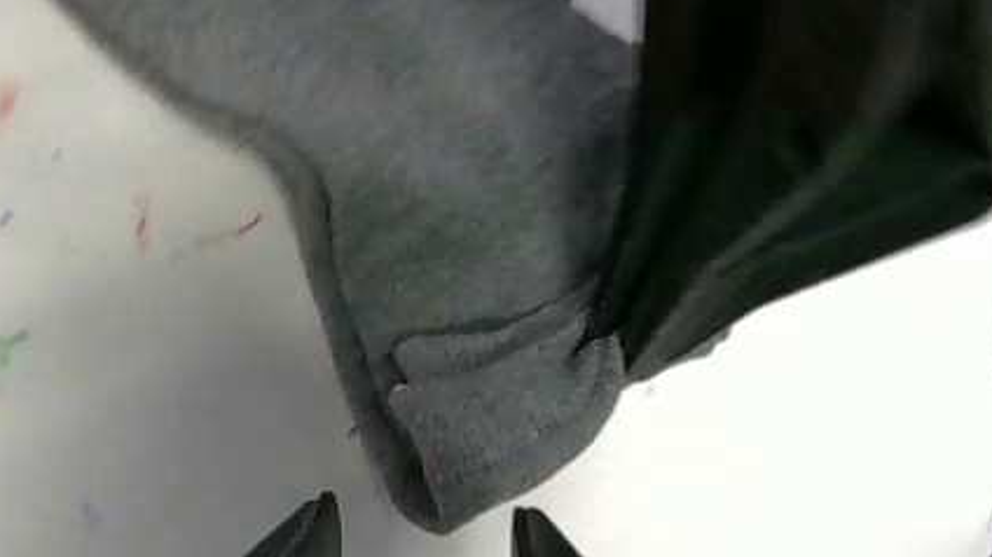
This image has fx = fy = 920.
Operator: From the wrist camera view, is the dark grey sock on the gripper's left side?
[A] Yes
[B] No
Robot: [A] Yes
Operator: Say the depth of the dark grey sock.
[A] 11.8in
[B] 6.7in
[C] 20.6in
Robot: [B] 6.7in
